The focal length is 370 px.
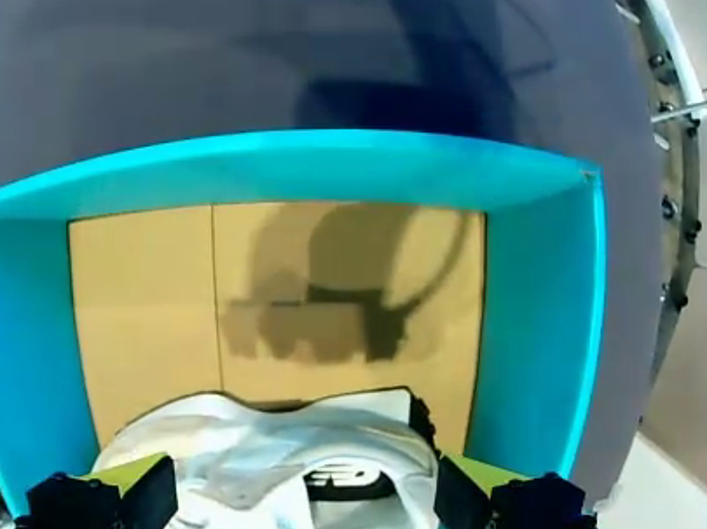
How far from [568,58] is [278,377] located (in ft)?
1.359

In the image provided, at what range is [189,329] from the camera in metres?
0.272

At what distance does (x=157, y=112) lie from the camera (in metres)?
0.267

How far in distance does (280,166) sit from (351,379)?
181 millimetres

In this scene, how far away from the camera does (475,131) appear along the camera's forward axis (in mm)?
283

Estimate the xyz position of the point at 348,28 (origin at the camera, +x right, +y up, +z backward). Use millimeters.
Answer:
(2, 205, -273)

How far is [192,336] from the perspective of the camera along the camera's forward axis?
0.273 meters

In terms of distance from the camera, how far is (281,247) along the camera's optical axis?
0.275 meters

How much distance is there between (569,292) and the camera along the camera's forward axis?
17.0 centimetres

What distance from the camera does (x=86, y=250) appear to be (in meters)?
0.264

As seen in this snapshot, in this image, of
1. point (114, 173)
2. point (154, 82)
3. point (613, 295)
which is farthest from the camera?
point (613, 295)

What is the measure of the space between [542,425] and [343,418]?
5.51 inches

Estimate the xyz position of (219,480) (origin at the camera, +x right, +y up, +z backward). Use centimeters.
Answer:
(-7.9, -12.9, -18.4)

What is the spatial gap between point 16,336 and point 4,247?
2.70 inches

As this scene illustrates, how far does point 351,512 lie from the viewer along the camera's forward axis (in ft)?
0.738

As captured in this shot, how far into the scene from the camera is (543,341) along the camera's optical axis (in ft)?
0.638

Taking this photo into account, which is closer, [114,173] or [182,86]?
[114,173]

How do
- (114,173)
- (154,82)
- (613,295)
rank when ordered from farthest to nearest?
(613,295), (154,82), (114,173)

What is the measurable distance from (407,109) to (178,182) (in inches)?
7.34

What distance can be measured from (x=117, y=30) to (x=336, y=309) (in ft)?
1.151

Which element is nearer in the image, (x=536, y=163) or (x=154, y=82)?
(x=536, y=163)

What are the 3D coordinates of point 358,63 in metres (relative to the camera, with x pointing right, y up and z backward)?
(0.009, 0.168, -0.275)

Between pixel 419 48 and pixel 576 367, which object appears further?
pixel 419 48
